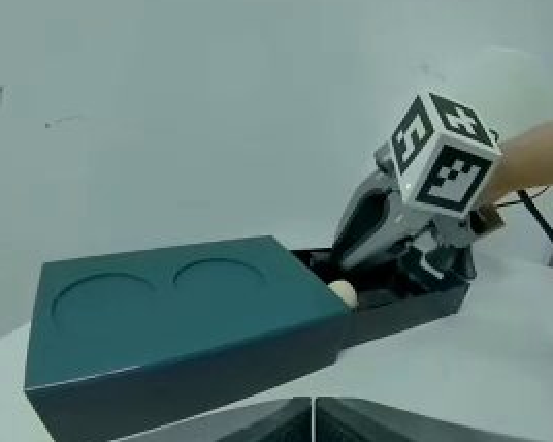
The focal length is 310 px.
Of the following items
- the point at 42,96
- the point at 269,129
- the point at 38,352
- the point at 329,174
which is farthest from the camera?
the point at 329,174

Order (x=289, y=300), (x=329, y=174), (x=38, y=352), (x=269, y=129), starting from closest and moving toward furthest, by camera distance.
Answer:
(x=38, y=352) < (x=289, y=300) < (x=269, y=129) < (x=329, y=174)

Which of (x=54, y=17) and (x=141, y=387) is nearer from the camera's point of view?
(x=141, y=387)

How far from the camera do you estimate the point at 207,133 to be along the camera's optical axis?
0.376 metres

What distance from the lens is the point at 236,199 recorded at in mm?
423

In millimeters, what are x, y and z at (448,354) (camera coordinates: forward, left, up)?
(296, -191, -147)

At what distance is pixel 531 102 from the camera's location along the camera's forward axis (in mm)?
325

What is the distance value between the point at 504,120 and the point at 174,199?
1.453 feet

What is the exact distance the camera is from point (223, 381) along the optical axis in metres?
0.206

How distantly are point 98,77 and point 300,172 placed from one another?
279mm

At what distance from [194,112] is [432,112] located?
0.864 feet

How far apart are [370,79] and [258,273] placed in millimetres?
326

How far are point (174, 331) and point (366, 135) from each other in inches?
15.23

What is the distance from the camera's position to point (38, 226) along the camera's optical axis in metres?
0.336

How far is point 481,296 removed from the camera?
1.388 ft

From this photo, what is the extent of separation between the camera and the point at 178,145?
370 mm

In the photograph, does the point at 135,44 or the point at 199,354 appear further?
the point at 135,44

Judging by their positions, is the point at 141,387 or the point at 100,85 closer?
the point at 141,387

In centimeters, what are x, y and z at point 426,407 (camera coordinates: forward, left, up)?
(22.9, -13.2, -16.6)

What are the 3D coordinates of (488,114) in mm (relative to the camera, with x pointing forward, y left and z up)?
(355, -279, 149)

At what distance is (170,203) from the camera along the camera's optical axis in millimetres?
391

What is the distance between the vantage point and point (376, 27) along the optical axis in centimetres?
39.3

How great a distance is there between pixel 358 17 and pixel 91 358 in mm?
472
